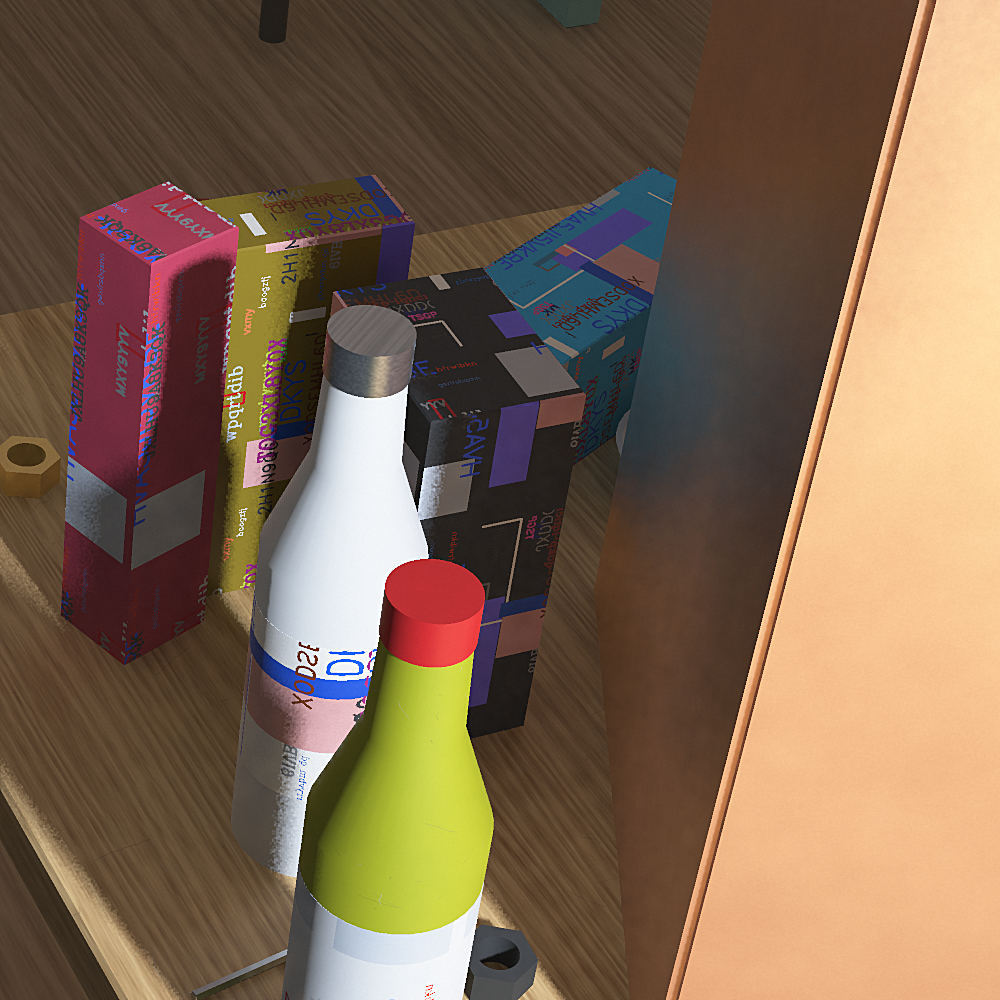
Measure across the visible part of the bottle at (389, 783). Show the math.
True span ~ 5.3 cm
Edge pixels: (320, 774), (487, 796)
Apparent span = sqrt((487 - 320)**2 + (796 - 774)**2) = 168 px
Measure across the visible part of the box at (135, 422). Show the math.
True span ~ 5.8 cm
Edge pixels: (70, 419), (220, 426)
Apparent span = sqrt((220 - 70)**2 + (426 - 419)**2) = 150 px
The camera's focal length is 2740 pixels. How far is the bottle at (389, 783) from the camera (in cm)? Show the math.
Distance = focal length * true span / apparent span = 2740 * 5.3 / 168 = 86.4 cm
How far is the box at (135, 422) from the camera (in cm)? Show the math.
Distance = focal length * true span / apparent span = 2740 * 5.8 / 150 = 105.9 cm
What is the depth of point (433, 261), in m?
1.38
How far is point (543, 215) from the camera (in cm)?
142.6
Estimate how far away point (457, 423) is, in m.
0.99
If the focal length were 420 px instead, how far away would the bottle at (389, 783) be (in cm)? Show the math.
Distance = focal length * true span / apparent span = 420 * 5.3 / 168 = 13.2 cm
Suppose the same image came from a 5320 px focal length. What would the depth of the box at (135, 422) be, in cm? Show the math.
Distance = focal length * true span / apparent span = 5320 * 5.8 / 150 = 205.7 cm
